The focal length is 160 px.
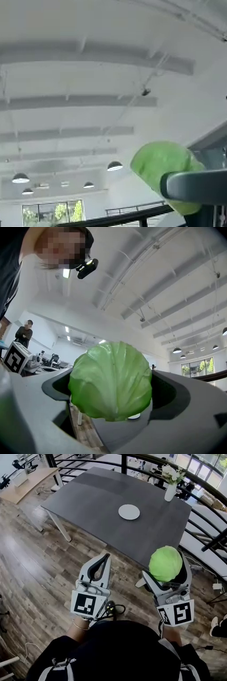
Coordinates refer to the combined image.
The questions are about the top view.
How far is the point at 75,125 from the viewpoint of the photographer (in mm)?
5058

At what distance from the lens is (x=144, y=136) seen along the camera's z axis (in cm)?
604.6

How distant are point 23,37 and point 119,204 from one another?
22.058 ft

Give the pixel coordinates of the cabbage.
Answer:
(158, 161)

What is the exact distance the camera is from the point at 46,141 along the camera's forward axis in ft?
16.71

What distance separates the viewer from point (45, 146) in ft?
17.34

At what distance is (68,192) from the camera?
6.05m

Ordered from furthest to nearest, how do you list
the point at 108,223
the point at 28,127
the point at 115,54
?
1. the point at 28,127
2. the point at 115,54
3. the point at 108,223

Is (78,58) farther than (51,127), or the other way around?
(51,127)

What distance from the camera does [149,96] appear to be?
5.02 meters

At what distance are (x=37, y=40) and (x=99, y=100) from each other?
2.28m

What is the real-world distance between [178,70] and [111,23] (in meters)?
1.97

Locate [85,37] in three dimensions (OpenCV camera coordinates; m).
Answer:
(-0.390, -1.266, 2.683)

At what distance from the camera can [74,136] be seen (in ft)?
16.98

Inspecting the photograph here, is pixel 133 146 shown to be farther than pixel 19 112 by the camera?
Yes

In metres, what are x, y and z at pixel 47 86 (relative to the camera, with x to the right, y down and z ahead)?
(-1.378, -0.660, 3.415)

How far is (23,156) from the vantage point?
17.018 ft

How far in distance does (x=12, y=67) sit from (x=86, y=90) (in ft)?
6.21
